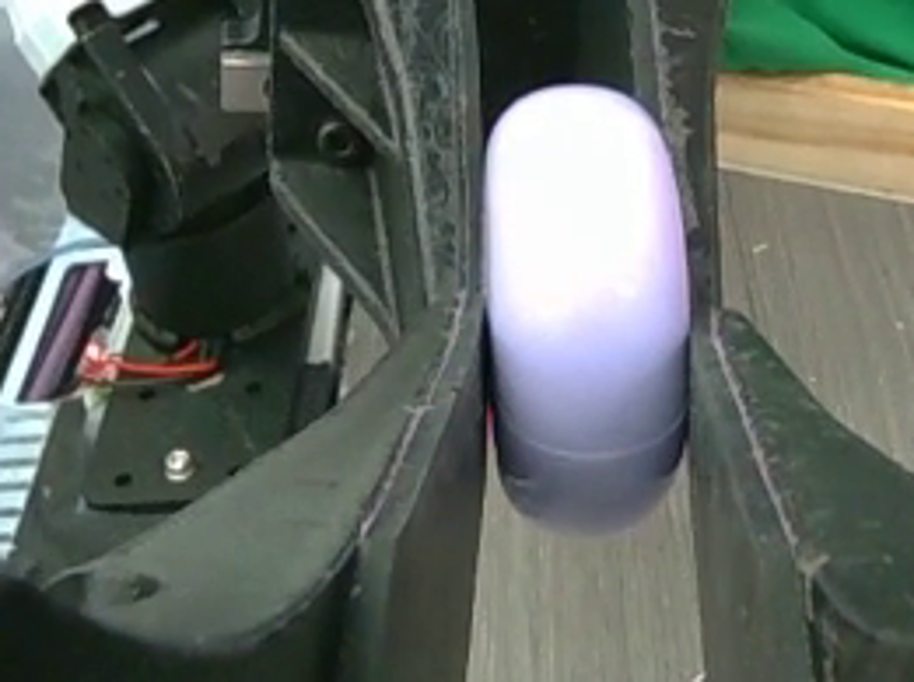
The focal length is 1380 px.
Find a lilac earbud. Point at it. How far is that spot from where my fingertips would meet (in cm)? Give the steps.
Where the fingertips would meet: pixel (587, 335), depth ≈ 14.9 cm
Lilac earbud: pixel (583, 204), depth ≈ 13.5 cm
Forward = object depth - fingertip depth = 13.5 - 14.9 = -1.4 cm
Right of the fingertips ≈ 0.0 cm
Down from the fingertips ≈ -1.4 cm
Straight-line distance = sqrt(forward^2 + right^2 + down^2) = sqrt((-1.4)^2 + 0.0^2 + (-1.4)^2) = 2.0 cm
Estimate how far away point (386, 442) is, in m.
0.10
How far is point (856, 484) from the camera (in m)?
0.09
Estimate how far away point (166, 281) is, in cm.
49.9
